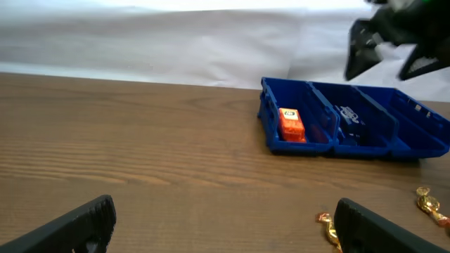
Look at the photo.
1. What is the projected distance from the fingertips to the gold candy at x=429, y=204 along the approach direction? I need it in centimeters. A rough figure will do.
about 18 cm
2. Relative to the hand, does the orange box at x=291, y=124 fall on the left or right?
right
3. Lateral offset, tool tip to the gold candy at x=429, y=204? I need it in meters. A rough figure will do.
right 0.28 m
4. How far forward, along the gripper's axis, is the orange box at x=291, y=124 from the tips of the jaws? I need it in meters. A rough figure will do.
about 0.29 m
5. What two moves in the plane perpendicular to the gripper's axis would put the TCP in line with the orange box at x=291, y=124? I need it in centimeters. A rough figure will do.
right 11 cm and down 10 cm
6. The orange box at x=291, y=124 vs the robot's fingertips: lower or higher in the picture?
higher
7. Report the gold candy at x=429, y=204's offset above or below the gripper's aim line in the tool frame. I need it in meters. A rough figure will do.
down 0.16 m
